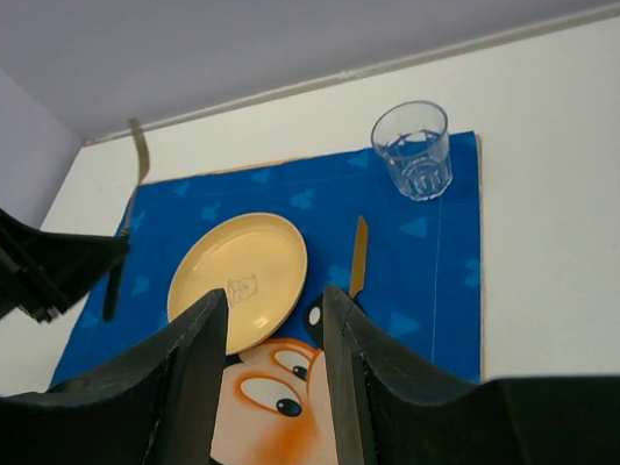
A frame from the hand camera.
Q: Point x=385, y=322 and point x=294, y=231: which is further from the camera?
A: Point x=294, y=231
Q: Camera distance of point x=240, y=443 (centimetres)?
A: ~47.5cm
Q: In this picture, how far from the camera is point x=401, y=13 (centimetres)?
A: ~65.9cm
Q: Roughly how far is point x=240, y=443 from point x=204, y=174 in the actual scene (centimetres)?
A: ~42.7cm
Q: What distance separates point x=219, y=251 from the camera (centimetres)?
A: ~62.9cm
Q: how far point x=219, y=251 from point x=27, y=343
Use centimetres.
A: ~36.5cm
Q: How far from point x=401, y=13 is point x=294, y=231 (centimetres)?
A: ~35.7cm
